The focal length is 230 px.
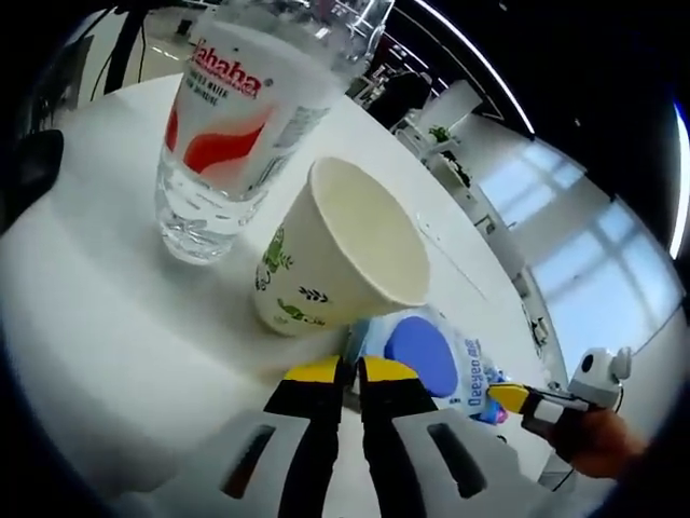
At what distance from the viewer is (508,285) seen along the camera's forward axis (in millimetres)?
956

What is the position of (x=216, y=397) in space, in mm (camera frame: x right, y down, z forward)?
(-63, 66, 78)

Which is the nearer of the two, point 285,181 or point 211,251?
point 211,251

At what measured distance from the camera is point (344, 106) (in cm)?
56.5

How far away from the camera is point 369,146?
1.510ft

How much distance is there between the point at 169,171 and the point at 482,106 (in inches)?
259.30

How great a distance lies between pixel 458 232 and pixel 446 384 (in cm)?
51.5

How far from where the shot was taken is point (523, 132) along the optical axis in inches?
130.34

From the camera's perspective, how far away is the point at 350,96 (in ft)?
6.073

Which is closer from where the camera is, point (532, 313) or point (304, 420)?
point (304, 420)

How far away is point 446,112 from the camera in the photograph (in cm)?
451.0

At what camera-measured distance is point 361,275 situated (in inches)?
2.68

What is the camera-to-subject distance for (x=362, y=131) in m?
0.510

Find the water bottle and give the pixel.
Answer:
[243,119]

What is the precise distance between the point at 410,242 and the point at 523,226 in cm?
351.8

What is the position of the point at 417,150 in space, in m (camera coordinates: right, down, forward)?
(0.667, -1.068, 2.047)

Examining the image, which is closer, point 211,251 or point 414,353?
point 211,251

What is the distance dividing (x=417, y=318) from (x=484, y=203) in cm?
405.3

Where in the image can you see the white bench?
(96, 324)

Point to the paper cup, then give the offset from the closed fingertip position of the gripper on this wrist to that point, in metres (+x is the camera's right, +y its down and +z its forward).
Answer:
(339, 259), offset (-0.001, -0.050, -0.056)
